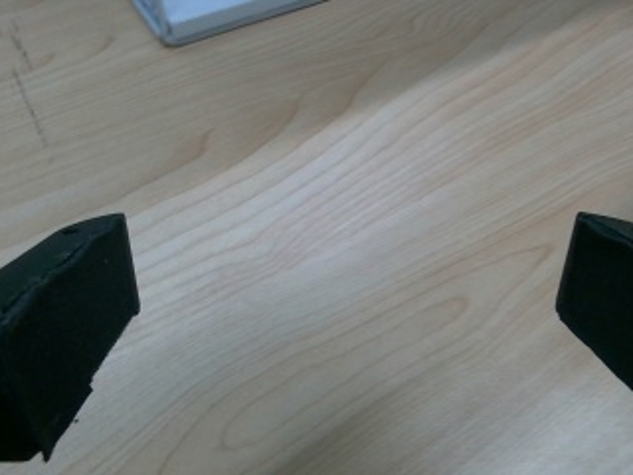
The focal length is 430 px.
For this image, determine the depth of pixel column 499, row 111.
That's 226 millimeters.
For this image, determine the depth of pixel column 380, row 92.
That's 229 millimeters.
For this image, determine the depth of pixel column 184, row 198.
That's 186 millimeters.
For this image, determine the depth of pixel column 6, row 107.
That's 209 millimeters.
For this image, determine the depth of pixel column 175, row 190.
That's 188 millimeters.
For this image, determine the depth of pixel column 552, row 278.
That's 175 millimeters.
